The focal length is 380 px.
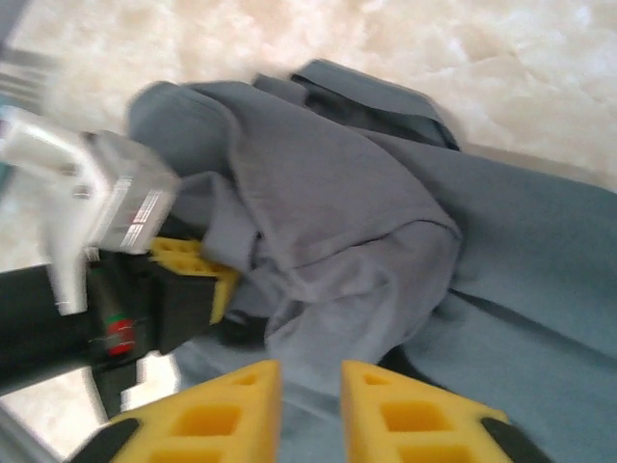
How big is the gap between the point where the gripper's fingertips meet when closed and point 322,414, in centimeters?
17.1

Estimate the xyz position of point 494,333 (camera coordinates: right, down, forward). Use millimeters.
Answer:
(108, 57, 219)

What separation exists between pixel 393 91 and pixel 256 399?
282 millimetres

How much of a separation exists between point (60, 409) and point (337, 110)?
0.366m

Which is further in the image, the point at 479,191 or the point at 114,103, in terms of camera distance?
the point at 114,103

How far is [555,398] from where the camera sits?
20.5cm

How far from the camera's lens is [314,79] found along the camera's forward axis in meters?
0.324

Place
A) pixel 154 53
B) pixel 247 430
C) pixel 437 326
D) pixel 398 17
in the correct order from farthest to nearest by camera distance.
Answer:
1. pixel 154 53
2. pixel 398 17
3. pixel 437 326
4. pixel 247 430

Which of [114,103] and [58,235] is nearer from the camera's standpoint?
[58,235]

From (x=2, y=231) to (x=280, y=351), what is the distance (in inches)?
16.05

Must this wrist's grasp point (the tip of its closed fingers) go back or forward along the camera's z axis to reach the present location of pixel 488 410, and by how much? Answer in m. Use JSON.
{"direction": "back", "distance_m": 0.026}

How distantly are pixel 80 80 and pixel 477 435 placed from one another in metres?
0.535

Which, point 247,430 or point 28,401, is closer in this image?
point 247,430

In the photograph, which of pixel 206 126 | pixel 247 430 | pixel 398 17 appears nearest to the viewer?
pixel 247 430

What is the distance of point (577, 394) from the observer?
0.202 meters

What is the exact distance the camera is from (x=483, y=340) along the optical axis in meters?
0.220

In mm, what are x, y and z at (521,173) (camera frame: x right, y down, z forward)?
(131, -39, 233)

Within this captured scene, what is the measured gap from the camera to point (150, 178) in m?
0.157

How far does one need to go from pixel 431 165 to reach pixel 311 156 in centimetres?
8.0

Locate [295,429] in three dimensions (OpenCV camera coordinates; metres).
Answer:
(-0.009, 0.135, 0.262)

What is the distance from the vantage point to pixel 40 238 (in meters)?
0.408

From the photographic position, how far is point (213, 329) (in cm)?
27.1

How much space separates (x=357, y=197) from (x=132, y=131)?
0.564 feet

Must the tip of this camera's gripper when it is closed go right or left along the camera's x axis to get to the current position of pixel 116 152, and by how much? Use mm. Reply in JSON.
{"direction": "left", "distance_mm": 79}

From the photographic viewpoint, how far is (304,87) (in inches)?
12.55

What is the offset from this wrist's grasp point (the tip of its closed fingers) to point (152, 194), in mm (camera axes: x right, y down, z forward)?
(-67, -53, 67)

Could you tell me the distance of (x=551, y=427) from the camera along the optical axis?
0.204 m
